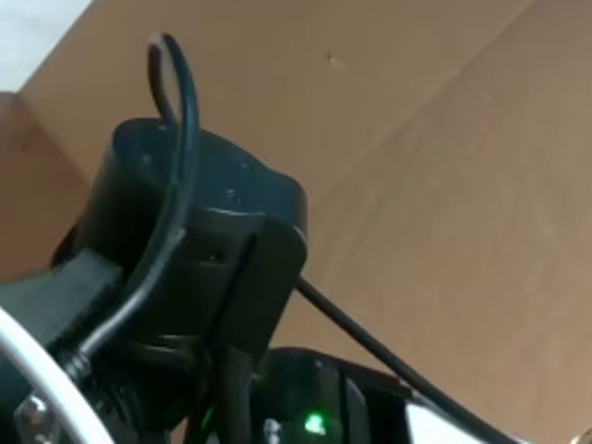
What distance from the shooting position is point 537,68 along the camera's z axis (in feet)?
2.854

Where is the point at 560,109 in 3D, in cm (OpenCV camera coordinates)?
(29.1, -12.6, 87.3)

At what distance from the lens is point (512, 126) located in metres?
0.888

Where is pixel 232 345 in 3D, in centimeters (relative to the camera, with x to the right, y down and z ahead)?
(-2.1, 4.0, 24.2)

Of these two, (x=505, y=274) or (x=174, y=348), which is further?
(x=505, y=274)

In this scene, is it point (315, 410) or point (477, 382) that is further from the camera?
point (477, 382)

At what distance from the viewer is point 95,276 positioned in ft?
0.708

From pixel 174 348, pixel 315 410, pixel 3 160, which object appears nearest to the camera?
pixel 174 348

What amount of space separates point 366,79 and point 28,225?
0.438m

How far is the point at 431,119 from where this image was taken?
0.907m

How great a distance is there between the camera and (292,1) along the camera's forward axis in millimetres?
921

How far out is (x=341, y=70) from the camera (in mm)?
922

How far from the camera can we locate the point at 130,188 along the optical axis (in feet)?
0.697

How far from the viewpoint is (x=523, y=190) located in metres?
0.897

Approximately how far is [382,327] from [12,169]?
0.504 metres

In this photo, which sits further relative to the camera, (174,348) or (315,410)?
(315,410)

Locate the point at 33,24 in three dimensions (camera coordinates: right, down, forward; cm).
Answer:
(-33.9, -25.6, 93.1)

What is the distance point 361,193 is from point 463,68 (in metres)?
0.188

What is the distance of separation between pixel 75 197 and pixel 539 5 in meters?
0.612

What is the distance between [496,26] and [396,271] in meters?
0.309

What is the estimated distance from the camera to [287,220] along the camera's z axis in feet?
0.741

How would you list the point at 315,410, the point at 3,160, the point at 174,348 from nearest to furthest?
the point at 174,348
the point at 315,410
the point at 3,160

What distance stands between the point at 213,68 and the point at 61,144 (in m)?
0.255
